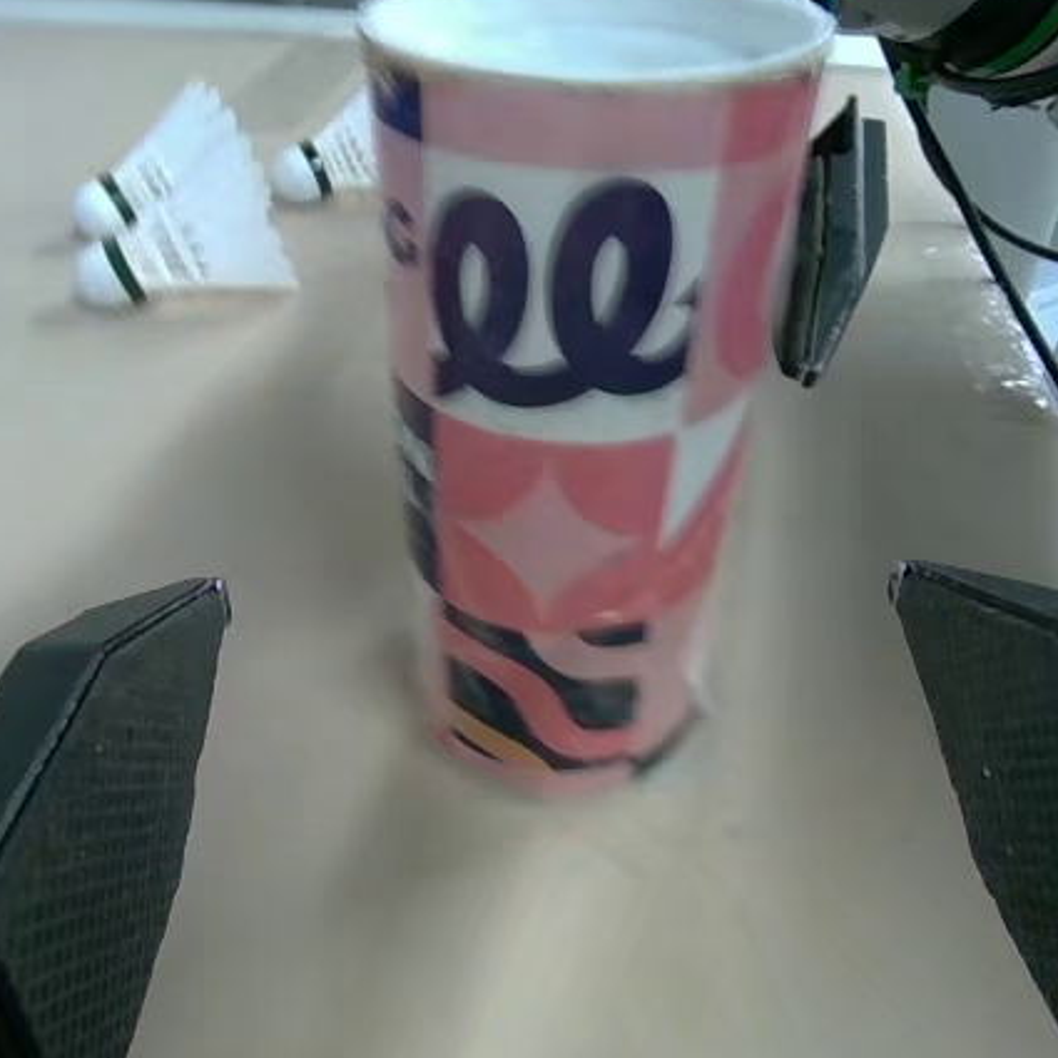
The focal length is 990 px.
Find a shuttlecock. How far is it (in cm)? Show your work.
Position in the image: (195, 120)
Endpoints: (81, 233), (220, 101)
Span in the image = sqrt((220 - 81)**2 + (233 - 101)**2) = 192 px
True span ~ 8.5 cm
Depth = focal length * true span / span in the image = 990 * 8.5 / 192 = 43.8 cm
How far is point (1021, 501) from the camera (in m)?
0.283
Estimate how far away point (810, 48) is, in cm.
13.3
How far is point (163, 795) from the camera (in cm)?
8.3
